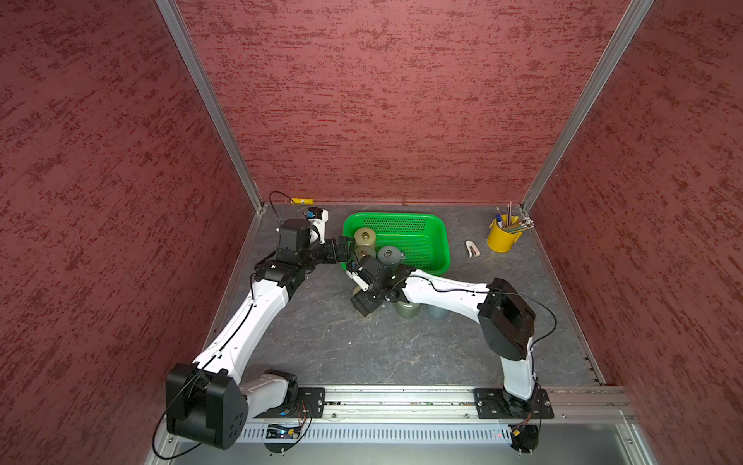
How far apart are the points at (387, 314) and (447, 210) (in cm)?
53.9
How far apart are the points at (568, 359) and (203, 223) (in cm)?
119.9
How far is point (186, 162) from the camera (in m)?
0.81
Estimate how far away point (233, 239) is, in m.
1.07
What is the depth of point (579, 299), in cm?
94.9
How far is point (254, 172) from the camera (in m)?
1.14
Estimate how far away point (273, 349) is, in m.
0.85
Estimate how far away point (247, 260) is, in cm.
106.5
